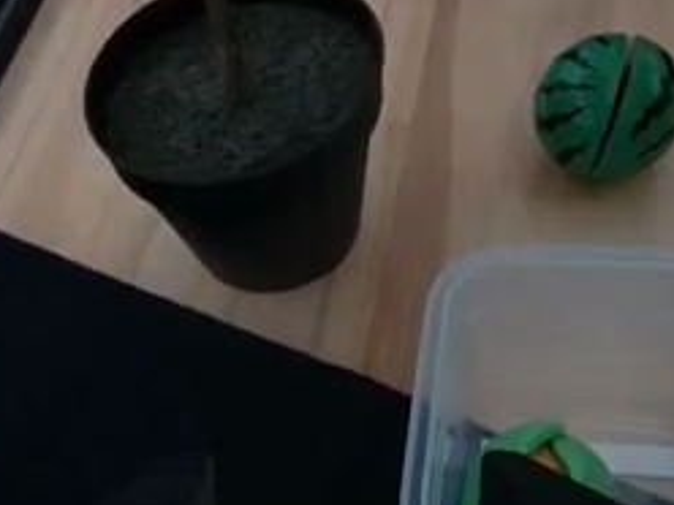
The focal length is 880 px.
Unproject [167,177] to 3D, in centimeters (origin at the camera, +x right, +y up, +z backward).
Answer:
(-6.4, 2.7, -32.9)

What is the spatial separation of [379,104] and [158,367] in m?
0.15

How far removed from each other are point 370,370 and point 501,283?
93 millimetres

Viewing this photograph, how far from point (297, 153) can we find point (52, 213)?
0.627ft

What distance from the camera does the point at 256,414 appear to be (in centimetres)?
36.9

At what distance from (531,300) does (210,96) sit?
6.28 inches

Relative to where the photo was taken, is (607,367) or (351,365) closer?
(607,367)

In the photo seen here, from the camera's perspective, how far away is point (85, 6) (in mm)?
568

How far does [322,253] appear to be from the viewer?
0.40m

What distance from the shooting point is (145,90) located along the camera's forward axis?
1.257 feet

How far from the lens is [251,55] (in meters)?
0.39

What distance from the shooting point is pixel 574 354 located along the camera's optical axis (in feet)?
1.09

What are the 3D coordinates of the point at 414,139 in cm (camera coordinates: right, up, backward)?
(3.9, 5.7, -46.4)

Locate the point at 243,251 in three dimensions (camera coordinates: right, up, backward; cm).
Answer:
(-4.1, 0.0, -37.7)

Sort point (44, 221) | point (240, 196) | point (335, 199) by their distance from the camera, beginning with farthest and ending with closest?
point (44, 221), point (335, 199), point (240, 196)

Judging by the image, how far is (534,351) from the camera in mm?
336

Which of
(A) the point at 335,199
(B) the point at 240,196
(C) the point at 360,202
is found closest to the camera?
(B) the point at 240,196

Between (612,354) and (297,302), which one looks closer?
(612,354)

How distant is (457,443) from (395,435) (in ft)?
0.19

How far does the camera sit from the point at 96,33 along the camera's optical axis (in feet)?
1.80

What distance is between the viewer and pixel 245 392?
37.6 cm

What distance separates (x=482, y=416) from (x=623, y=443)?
0.180ft

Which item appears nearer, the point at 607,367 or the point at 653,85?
the point at 607,367
